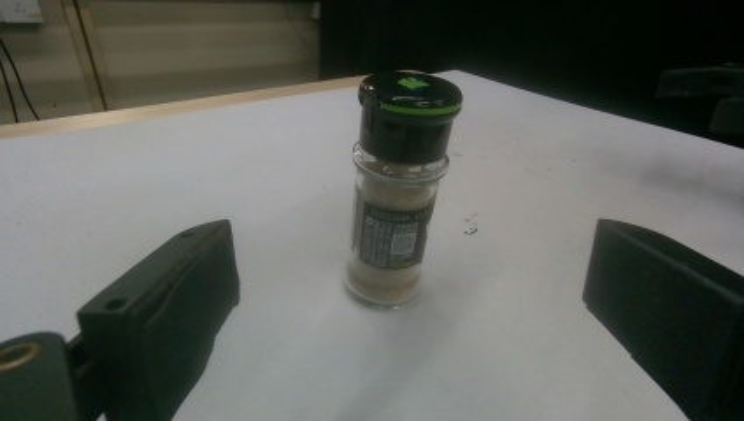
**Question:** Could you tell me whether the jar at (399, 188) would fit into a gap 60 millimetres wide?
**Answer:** Yes

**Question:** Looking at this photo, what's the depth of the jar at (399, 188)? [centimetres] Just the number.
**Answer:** 15

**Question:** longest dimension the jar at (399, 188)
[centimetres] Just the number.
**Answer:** 11

